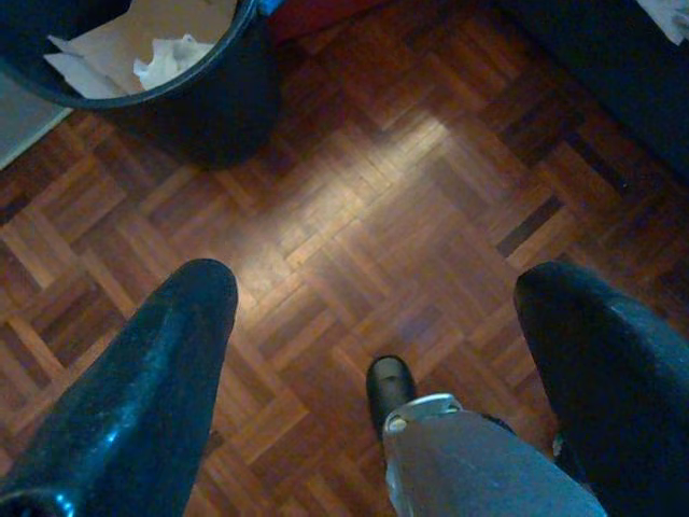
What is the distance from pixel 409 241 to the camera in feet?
2.022

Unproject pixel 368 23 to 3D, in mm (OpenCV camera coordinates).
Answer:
(40, -345, 646)

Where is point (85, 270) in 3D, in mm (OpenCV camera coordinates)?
(-367, 24, 620)

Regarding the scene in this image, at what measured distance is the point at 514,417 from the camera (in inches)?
22.64

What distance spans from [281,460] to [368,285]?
0.263 meters

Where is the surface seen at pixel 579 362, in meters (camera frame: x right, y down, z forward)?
(0.043, 0.019, 0.077)

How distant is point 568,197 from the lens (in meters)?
0.612

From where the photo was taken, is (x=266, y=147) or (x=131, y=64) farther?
(x=266, y=147)

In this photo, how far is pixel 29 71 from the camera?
1.187 feet

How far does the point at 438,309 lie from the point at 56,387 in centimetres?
54.0

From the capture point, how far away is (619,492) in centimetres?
6.7

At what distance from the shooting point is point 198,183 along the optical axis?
63.5 cm

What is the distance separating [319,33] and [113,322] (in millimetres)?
516

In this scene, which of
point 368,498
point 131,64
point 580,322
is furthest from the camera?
point 368,498

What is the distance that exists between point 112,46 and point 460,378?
1.886ft

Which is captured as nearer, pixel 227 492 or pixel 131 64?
pixel 131 64

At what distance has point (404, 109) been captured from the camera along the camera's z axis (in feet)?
2.094

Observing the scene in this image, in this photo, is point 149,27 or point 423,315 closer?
point 149,27

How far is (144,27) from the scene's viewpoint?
478 millimetres

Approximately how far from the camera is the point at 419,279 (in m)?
0.609

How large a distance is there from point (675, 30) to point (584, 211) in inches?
10.23

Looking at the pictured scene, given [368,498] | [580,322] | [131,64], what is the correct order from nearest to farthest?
1. [580,322]
2. [131,64]
3. [368,498]

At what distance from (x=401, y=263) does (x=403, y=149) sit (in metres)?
0.167
